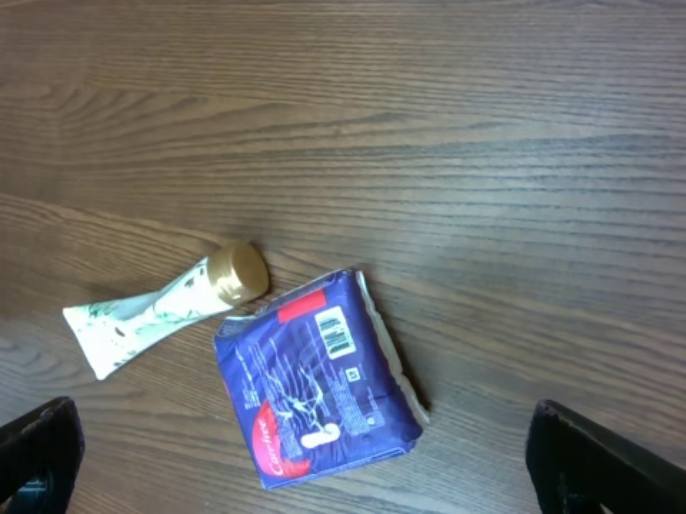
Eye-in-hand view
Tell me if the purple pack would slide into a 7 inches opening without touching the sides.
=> yes
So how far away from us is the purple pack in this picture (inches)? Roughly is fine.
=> Somewhere near 12 inches.
